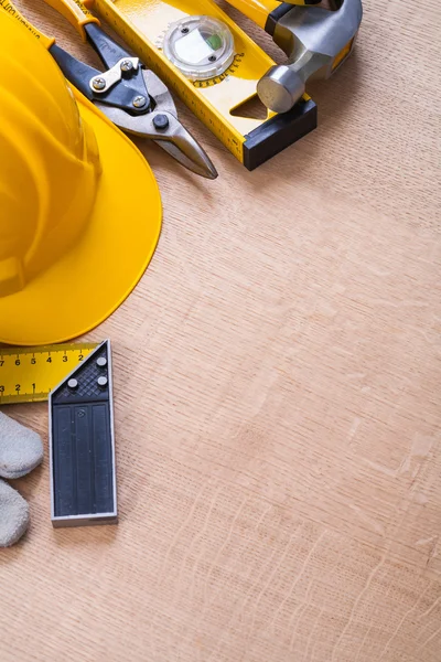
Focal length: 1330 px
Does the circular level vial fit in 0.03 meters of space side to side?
no

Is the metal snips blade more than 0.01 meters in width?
yes

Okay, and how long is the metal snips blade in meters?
0.092

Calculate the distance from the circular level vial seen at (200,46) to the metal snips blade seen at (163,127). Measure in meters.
0.066

